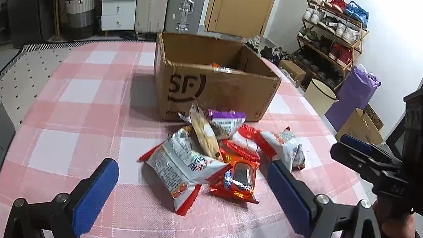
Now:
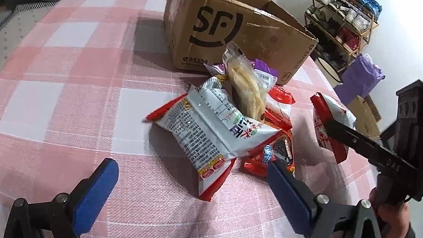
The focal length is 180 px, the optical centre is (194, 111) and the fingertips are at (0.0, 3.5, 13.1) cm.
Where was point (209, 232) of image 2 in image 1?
out of view
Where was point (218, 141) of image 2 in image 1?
[181, 173]
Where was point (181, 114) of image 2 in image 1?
[159, 156]
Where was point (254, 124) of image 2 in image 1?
[206, 161]
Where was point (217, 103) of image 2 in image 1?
[180, 148]
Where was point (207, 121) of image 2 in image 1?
[174, 160]
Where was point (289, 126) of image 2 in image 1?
[257, 158]
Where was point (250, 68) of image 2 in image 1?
[206, 120]
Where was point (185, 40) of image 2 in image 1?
[165, 99]
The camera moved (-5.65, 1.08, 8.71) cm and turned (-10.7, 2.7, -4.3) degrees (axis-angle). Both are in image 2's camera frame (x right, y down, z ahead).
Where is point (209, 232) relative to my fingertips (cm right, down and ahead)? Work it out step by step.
Same point in image 1: out of view, so can't triangulate
Depth by eye ≈ 16.6 cm
Right of the camera ≈ 1.7 cm
Down from the camera ≈ 13.4 cm
From the fingertips = (right, down, depth) − fingertips = (1.7, 13.4, 16.6) − (0.0, 3.5, 13.1) = (1.7, 9.9, 3.5) cm
Between the fingers? no
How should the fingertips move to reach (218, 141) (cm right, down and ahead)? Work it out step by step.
Same point in image 1: (181, 173)
Lens distortion: small
Without the rotation = (181, 173) rotated by (10.7, -2.7, 4.3) degrees = (170, 136)
Disparity in x = 170 − 218 = -48 px
Pixels from centre = 170 − 194 = -24 px
Depth = (focal length × move right − pixels from centre × move ahead) ÷ disparity = (180 × (-5.65) − (-24) × 8.71) ÷ (-48) = (-1017 − (-209.04)) ÷ (-48) = -807.96 ÷ (-48) = 16.8 cm
Right of the camera = (x − centre x) × depth ÷ focal length = (218 − 194) × 16.8 ÷ 180 = 2.2 cm
Down from the camera = (y − centre y) × depth ÷ focal length = (141 − 111) × 16.8 ÷ 180 = 2.8 cm
From the fingertips = (right, down, depth) − fingertips = (2.2, 2.8, 16.8) − (0.0, 3.5, 13.1) = (2.2, -0.7, 3.7) cm
Between the fingers? no
